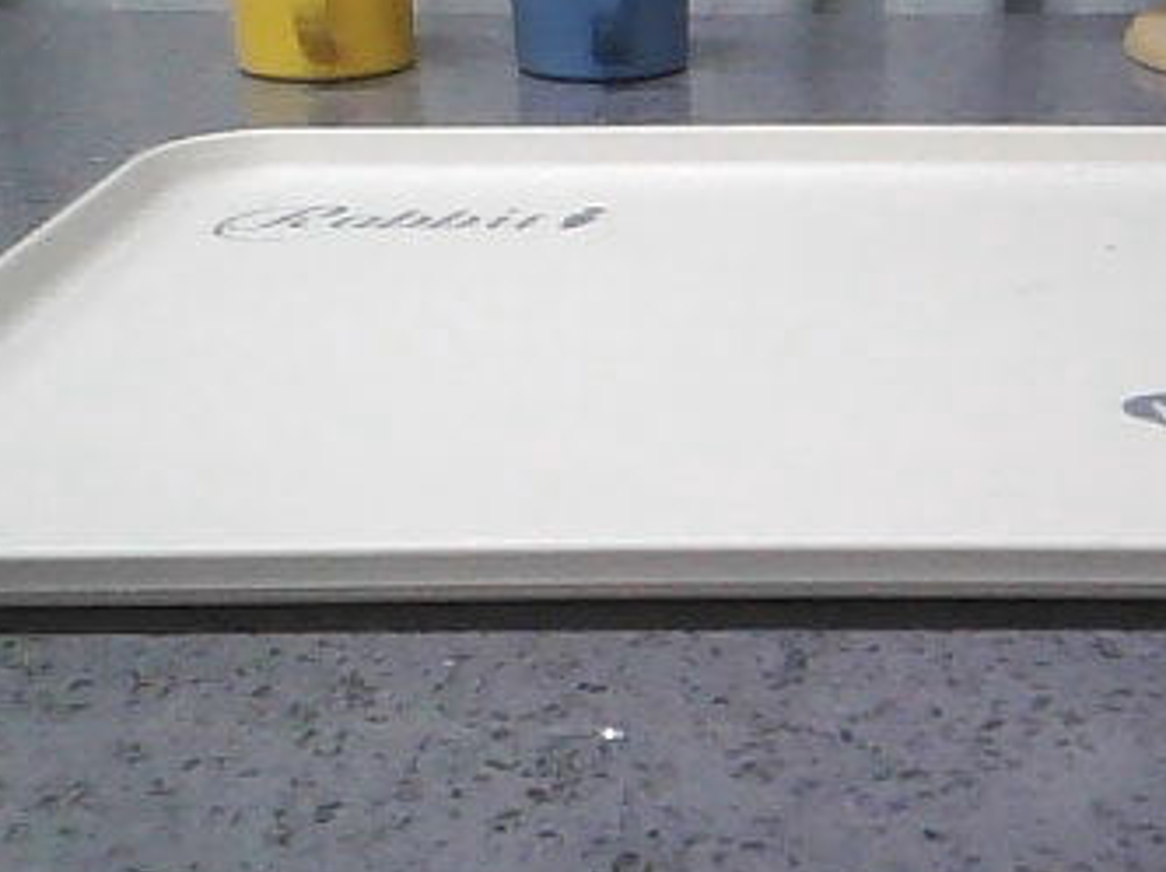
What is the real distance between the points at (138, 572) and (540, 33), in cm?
41.0
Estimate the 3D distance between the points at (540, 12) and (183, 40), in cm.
23.8
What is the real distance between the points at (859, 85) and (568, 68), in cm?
24.4
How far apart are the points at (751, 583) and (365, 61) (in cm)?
43.2
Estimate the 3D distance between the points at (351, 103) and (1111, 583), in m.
0.456
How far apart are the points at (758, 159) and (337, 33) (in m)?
0.207
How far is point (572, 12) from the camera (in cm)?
62.1
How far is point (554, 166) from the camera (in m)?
0.505
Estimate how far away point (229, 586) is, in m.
0.263
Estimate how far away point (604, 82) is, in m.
0.637
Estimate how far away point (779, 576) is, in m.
0.266
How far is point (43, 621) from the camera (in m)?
0.272
